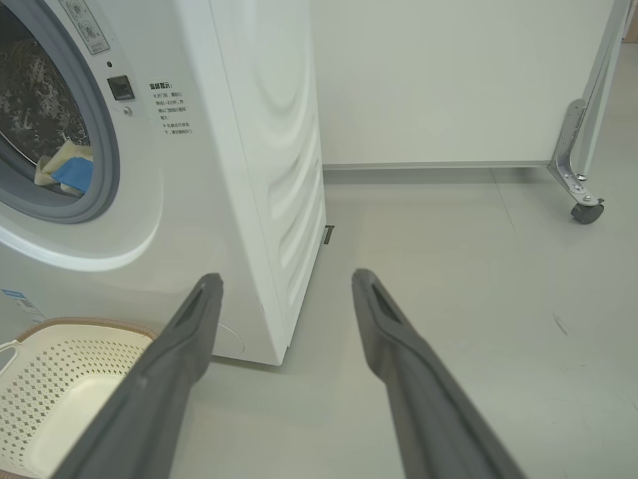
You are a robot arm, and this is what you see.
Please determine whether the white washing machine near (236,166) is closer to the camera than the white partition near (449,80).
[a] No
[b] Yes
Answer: b
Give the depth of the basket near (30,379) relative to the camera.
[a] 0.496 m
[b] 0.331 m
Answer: a
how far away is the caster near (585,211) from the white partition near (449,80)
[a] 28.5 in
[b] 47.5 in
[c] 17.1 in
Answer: c
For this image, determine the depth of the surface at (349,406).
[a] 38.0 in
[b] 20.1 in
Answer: b
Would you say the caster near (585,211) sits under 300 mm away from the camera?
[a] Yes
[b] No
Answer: b
